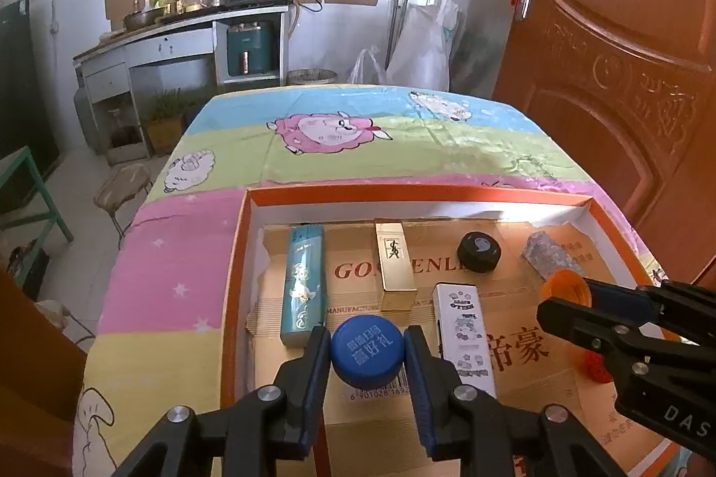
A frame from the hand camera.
**Question:** would the gold box near (397,280) be more than 4 cm across
Write 1 for yes and 0 for no.
**Answer:** 0

**Question:** Tell which is farther away: the blue bottle cap near (367,347) or the black cap near (477,250). Answer in a sentence.
**Answer:** The black cap is further.

**Question:** what is distance of the cartoon sheep cloth near (306,133) to the camera
Round it. Tell me briefly.
**Answer:** 31 cm, roughly.

**Question:** Need depth of the gold box near (397,280) from the camera. Round it. Tell me briefly.
**Answer:** Looks like 16 cm.

